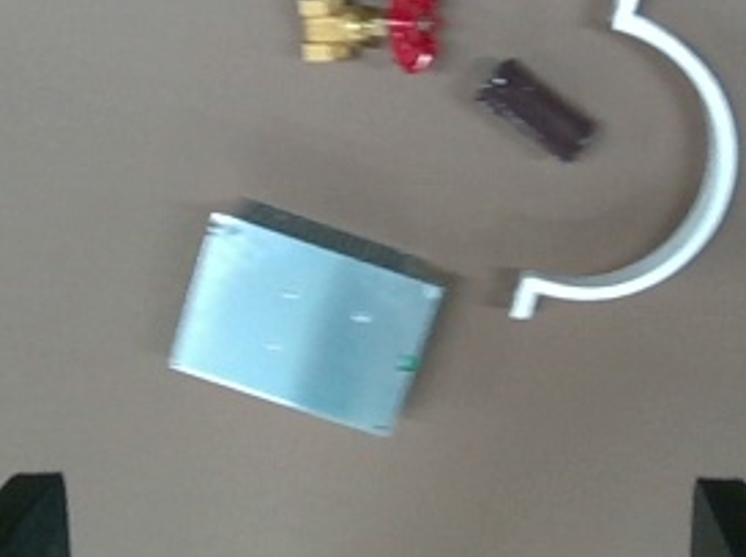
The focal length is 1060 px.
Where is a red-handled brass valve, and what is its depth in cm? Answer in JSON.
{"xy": [342, 25], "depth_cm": 56.6}
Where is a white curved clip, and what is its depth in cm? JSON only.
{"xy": [695, 230], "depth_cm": 58.6}
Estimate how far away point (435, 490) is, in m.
0.654
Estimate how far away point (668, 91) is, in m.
0.592
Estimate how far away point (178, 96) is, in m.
0.604
